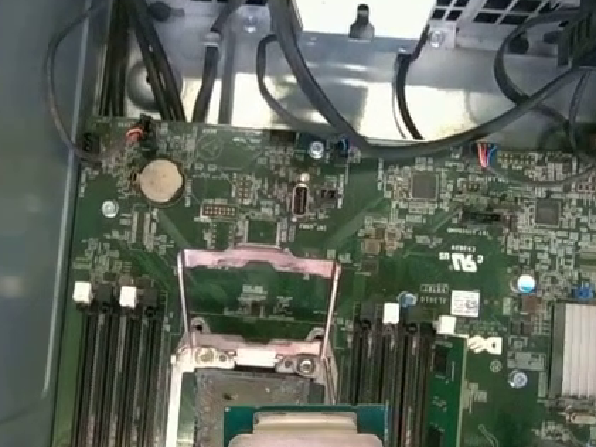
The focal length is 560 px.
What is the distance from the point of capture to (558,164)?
10.67 inches

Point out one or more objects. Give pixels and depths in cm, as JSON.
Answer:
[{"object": "motherboard", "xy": [459, 225], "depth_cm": 26.6}]

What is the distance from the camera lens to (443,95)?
28.7 cm

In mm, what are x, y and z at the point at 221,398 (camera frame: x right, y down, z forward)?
(-34, 79, 248)

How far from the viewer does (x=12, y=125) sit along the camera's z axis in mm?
196

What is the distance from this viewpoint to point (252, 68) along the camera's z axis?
287mm

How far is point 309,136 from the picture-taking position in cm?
26.8

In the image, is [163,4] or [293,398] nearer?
[293,398]

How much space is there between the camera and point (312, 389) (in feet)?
0.823

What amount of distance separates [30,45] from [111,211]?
0.080 m

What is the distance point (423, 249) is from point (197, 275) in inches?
4.16

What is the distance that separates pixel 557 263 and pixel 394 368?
0.091 m

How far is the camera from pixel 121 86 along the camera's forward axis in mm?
283

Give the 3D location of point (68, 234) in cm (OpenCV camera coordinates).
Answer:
(-10.6, 0.5, 25.6)

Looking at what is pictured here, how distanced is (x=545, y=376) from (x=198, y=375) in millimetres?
159

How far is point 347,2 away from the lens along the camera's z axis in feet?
0.626

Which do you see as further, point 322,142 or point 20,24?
point 322,142

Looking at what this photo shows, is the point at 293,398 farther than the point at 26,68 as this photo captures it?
Yes
